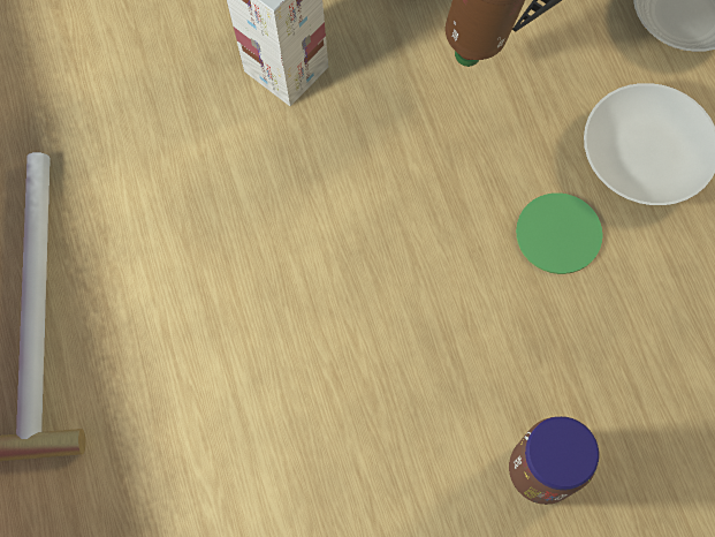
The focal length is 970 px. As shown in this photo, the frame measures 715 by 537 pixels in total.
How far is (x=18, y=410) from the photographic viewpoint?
101.1 centimetres

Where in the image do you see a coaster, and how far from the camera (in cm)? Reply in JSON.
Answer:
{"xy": [558, 233], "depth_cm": 108.5}

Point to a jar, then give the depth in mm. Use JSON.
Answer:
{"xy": [554, 460], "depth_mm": 890}

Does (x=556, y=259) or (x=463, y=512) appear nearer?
(x=463, y=512)

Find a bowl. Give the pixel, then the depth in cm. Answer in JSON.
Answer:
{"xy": [652, 144], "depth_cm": 112.0}

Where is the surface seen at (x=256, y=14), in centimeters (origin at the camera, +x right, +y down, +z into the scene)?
(-10.4, -26.2, 100.4)

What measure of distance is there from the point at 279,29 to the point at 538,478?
20.34 inches

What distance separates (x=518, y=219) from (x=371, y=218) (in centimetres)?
16.7

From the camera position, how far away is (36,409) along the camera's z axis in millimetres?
1013

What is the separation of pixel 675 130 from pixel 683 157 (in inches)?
1.35

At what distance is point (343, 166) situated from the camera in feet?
3.682

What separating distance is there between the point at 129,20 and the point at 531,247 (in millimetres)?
561

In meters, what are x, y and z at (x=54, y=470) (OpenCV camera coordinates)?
(-0.314, 0.210, 1.013)

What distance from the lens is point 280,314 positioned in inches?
41.90

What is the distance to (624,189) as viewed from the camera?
1.091 metres

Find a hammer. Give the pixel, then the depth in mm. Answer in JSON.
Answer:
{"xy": [31, 341], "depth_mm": 1033}

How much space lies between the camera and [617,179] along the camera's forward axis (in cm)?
110.2

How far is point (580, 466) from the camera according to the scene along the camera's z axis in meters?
0.888

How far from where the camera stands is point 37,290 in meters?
1.054
